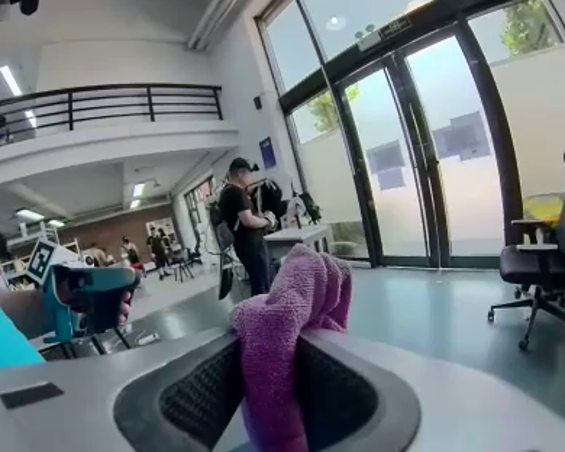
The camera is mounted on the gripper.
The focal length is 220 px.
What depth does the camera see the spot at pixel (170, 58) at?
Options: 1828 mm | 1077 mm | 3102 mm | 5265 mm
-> 3102 mm
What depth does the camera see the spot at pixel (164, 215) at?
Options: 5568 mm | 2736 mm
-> 5568 mm
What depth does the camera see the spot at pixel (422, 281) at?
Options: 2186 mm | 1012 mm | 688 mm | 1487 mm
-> 2186 mm
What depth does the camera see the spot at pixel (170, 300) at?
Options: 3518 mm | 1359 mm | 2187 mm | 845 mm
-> 3518 mm
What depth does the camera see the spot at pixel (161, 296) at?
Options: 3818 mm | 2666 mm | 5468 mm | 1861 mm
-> 3818 mm
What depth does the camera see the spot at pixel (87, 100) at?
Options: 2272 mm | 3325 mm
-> 2272 mm
